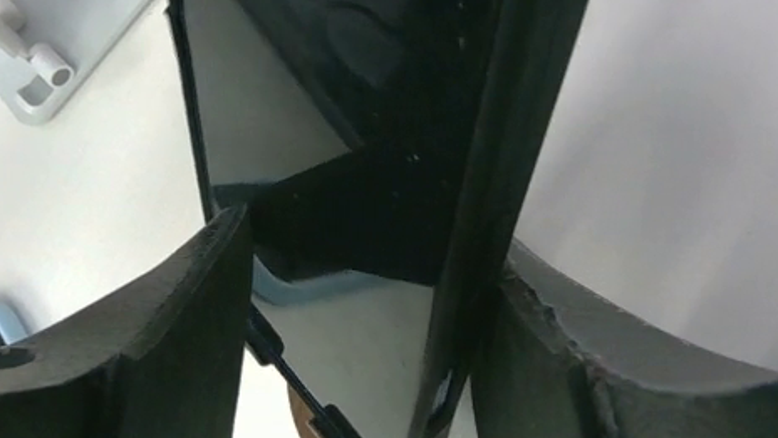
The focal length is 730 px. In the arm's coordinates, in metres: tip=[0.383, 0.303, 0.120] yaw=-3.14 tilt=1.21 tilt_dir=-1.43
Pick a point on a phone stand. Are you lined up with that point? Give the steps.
Phone stand: at (47, 29)
Where the gripper would land, going straight down: (354, 221)
Offset right in the image ~ -0.194 m
Offset up in the image ~ 0.123 m
Image right, in the arm's axes = (cos(yaw), sin(yaw)) = (cos(-3.14), sin(-3.14)) = (-1.000, -0.002)
Image up, in the arm's axes = (-sin(yaw), cos(yaw)) = (0.002, -1.000)
Move = offset right * image right + offset up * image up = -0.194 * (-1.000, -0.002) + 0.123 * (0.002, -1.000) = (0.194, -0.123) m
New position = tip + move = (0.383, 0.303) + (0.194, -0.123) = (0.577, 0.180) m
Distance to move = sqrt(0.194**2 + (-0.123)**2) = 0.230 m
Lined up (within 0.02 m)? 0.230 >= 0.02, so no
